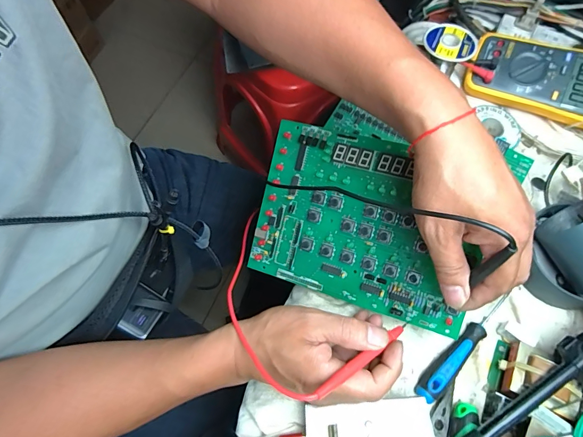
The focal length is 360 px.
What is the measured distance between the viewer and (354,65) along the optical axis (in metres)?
0.26

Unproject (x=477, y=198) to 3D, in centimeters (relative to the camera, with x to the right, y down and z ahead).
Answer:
(11.8, -1.3, 22.3)

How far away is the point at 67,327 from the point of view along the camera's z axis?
0.35 m

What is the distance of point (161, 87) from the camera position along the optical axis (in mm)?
1360

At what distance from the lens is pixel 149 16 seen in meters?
1.31

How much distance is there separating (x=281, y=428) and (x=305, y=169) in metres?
0.24

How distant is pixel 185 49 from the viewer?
1.34 meters

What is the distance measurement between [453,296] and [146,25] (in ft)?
4.67

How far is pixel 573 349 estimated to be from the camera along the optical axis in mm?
299

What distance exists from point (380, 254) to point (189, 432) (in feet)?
1.09

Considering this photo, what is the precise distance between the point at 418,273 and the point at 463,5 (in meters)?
0.46

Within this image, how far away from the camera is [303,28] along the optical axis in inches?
10.39

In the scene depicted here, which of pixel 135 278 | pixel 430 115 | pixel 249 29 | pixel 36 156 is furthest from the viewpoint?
pixel 135 278

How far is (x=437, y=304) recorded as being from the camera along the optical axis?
32.2cm

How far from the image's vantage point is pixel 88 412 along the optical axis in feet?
0.97

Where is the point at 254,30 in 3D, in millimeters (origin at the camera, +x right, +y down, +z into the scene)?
(-28, -147, 287)

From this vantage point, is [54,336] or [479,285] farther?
[54,336]

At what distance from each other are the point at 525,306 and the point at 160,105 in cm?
133.1

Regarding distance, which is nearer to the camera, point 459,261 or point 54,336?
point 459,261

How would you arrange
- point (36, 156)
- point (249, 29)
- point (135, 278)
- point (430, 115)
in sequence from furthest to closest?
point (135, 278)
point (249, 29)
point (36, 156)
point (430, 115)

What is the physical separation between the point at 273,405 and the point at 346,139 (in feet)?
0.84

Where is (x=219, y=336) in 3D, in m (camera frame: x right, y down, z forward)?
(-0.060, 0.101, 0.316)

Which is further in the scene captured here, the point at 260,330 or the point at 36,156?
the point at 260,330
